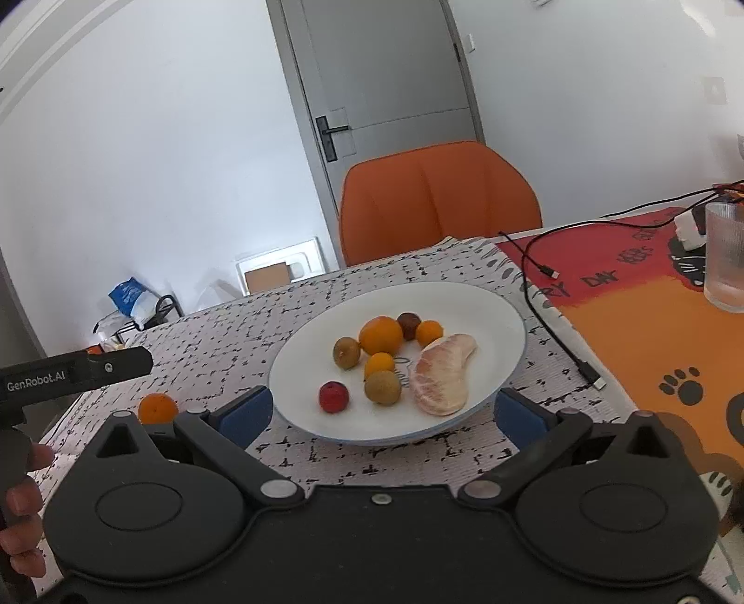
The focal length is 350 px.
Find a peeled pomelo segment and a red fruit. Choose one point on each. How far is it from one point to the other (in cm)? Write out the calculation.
Peeled pomelo segment: at (442, 372), depth ≈ 25.3 cm
Red fruit: at (334, 396), depth ≈ 25.7 cm
Gap in the image plane ≈ 8.4 cm
Depth gap = 25.7 − 25.3 = 0.4 cm
Total distance = √(gap in the image plane² + depth gap²) = √(8.4² + 0.4²) = 8.4 cm
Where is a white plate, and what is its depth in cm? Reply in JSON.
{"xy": [493, 316], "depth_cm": 28.9}
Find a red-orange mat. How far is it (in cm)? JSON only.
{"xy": [651, 335], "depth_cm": 24.9}
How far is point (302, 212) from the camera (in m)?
1.705
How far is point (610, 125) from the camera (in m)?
0.683
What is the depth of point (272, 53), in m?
1.328
